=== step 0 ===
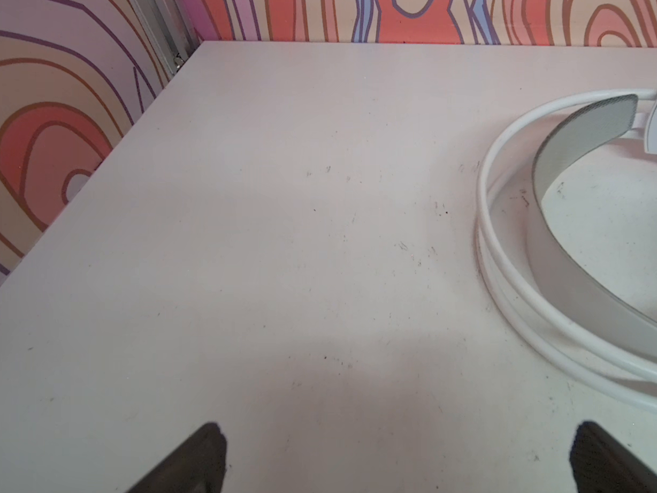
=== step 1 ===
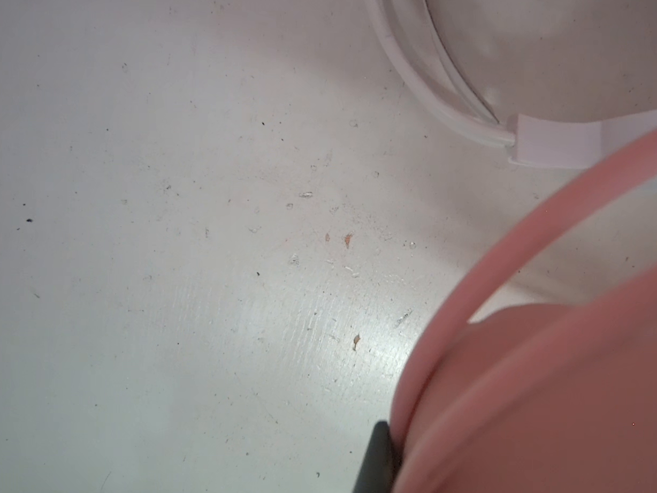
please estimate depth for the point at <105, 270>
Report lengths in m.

0.251

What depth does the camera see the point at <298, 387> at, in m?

0.251

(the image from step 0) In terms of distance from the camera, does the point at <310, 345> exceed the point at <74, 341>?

No

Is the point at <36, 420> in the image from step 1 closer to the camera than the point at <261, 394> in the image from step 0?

No

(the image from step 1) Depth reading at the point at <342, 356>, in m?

0.240

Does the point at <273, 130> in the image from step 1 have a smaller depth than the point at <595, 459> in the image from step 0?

No

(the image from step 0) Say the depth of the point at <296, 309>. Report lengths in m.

0.201

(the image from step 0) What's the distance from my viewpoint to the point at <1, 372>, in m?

0.214

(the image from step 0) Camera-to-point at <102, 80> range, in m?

0.384

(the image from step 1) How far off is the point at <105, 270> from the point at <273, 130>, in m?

0.133

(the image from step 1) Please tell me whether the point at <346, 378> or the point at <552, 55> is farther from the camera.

point at <346, 378>

